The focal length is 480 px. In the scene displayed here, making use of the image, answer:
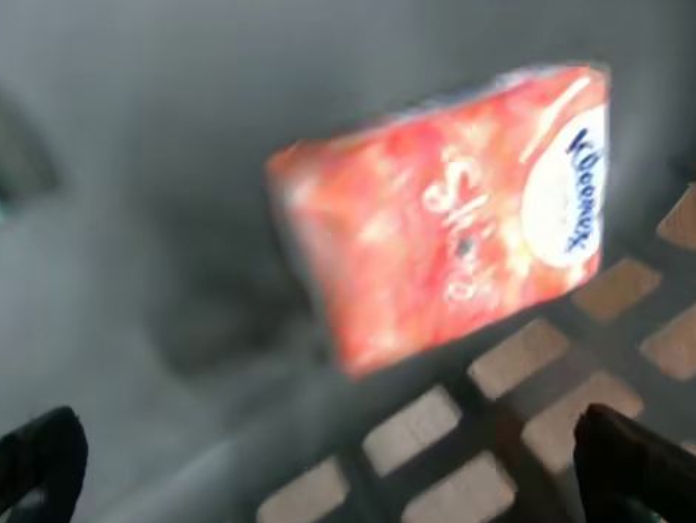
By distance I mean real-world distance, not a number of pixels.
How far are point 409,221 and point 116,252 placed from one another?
0.213 ft

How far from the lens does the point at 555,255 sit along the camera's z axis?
4.51 inches

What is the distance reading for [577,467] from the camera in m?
0.09

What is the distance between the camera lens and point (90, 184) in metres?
0.10

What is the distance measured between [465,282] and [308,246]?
0.123ft

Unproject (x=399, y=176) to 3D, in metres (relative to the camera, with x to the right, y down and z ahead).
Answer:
(0.010, -0.017, 0.096)

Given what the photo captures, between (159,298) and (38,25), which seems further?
(159,298)

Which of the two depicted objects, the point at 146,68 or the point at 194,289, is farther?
the point at 194,289

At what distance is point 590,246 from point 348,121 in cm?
6.5

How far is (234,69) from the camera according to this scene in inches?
3.80

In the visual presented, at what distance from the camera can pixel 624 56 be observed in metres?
0.12

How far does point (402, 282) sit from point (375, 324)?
1.2 centimetres

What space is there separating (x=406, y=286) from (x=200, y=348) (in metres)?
0.06

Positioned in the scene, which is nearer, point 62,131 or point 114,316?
point 62,131

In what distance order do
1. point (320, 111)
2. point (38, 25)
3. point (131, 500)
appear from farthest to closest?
point (131, 500) > point (320, 111) > point (38, 25)

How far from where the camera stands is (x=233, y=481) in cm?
14.1

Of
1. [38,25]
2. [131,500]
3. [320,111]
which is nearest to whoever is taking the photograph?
[38,25]

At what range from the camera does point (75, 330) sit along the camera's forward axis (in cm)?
10.9

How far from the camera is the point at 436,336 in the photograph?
0.11 metres

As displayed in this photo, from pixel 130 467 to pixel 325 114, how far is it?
0.11 metres

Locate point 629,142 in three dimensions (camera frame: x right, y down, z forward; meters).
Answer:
(0.077, -0.033, 0.132)

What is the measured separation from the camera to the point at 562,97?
9.9cm

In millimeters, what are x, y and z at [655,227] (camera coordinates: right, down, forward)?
(83, -9, 130)
